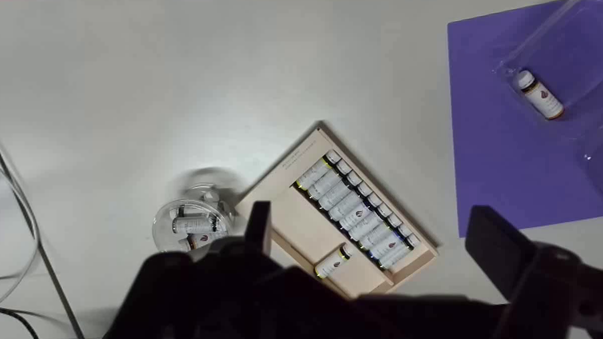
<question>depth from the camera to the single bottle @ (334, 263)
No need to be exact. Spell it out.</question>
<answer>sixty-one centimetres</answer>
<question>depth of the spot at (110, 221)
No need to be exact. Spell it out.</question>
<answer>sixty-one centimetres</answer>
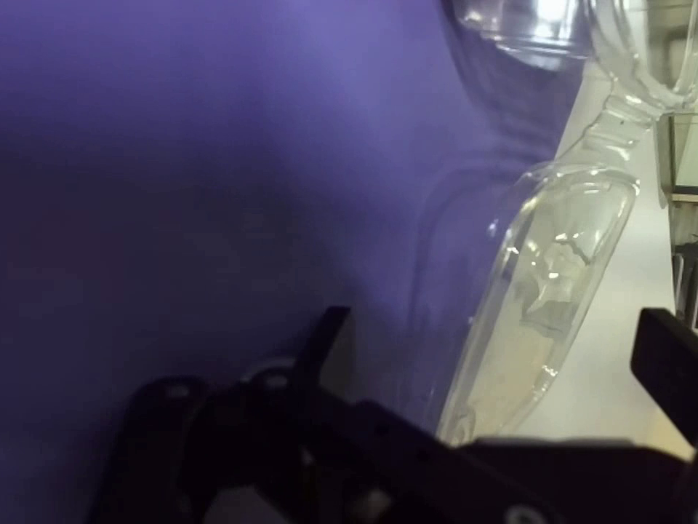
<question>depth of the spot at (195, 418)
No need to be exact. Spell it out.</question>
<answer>ten centimetres</answer>
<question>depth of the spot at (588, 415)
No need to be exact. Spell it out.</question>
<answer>forty-three centimetres</answer>
